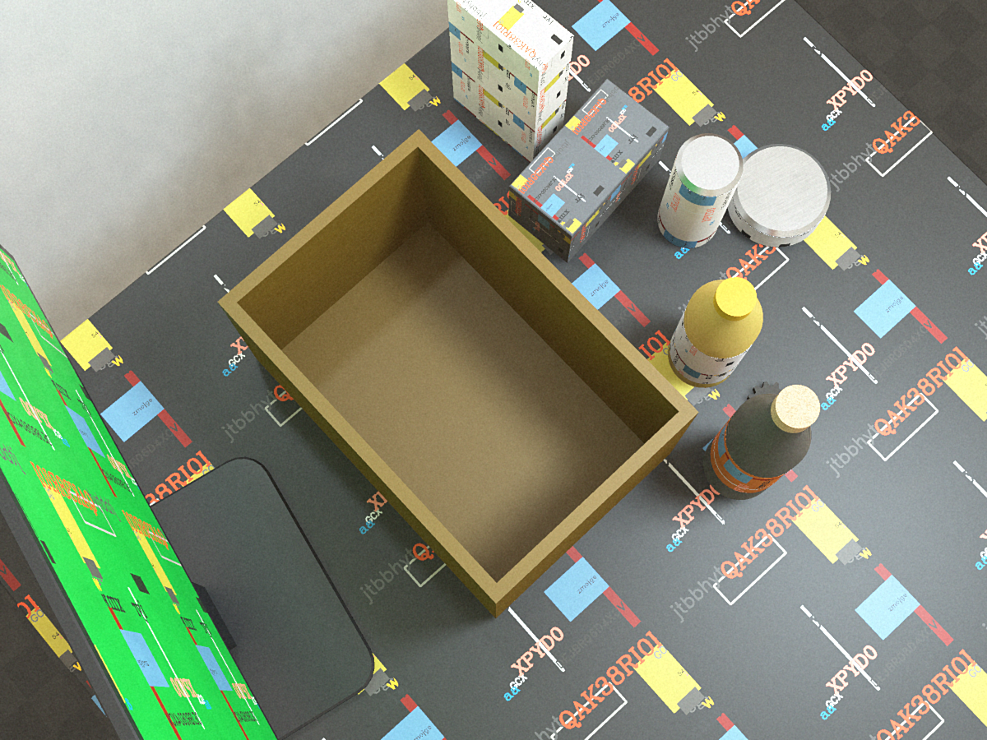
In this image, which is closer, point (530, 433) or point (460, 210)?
point (460, 210)

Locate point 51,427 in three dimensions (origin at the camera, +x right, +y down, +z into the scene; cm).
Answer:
(-26.5, 3.4, 82.8)

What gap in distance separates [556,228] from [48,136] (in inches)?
21.44

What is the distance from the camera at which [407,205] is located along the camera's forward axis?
3.717ft

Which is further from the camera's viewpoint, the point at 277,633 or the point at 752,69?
the point at 752,69

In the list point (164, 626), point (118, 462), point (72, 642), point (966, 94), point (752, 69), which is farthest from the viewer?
point (966, 94)

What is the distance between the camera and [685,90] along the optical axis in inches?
48.78

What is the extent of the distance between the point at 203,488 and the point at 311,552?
0.105 m

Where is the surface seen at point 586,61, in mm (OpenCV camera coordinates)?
(83, -278, 1246)

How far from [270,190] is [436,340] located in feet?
0.663

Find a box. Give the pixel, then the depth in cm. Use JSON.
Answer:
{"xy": [511, 69], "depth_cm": 108.0}

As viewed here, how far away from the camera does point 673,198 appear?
1.122 m

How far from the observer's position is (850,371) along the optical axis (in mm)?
1178

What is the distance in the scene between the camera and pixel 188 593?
96.5 centimetres

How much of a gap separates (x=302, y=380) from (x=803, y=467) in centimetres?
43.5

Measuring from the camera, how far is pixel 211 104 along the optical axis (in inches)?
60.72

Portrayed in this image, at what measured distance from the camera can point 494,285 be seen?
1.179 metres

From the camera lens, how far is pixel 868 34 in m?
2.073
